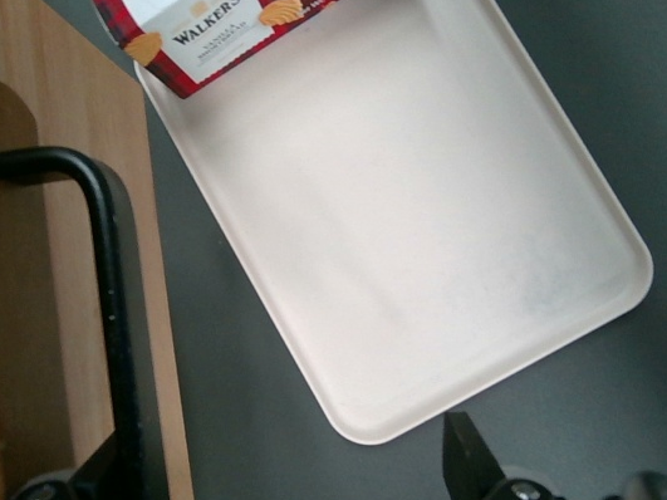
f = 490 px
**Which is at a greater distance from the camera, the point at (289, 135) or the point at (194, 21)?**
point at (289, 135)

**From where this photo was taken, how far away is the point at (519, 89)? Use centimeters. Number only.**
37.4

**What's the z-distance of the point at (559, 255) from the camera? Use centimeters. Number only.**
36.8

**Using depth, how far is the point at (519, 89) from the point at (166, 349)? Use centimeters. Number only.**
32.0

**Q: distance between the point at (194, 21) and the point at (192, 191)? Use centimeters. Number only.**
13.2

**Calculate the distance from the point at (358, 402) to the point at (559, 255). Use centimeters. Number only.**
19.1

**What's the depth of the point at (192, 191) in this frame? Use centimeters. Number only.**
39.6

